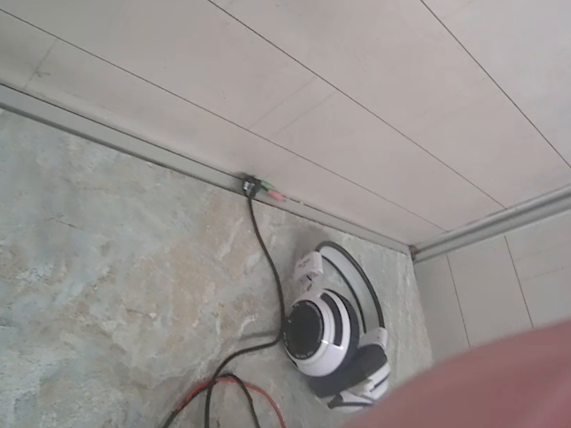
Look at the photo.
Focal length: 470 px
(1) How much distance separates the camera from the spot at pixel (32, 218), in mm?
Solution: approx. 438 mm
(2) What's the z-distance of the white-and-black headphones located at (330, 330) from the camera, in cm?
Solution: approx. 56.1 cm
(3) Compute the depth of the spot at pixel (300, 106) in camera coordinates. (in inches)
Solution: approx. 22.6 in
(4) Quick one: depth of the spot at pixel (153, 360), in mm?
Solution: approx. 480 mm
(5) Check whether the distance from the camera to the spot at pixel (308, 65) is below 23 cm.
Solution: nope
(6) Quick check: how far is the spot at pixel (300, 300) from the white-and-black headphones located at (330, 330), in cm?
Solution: approx. 5.6 cm
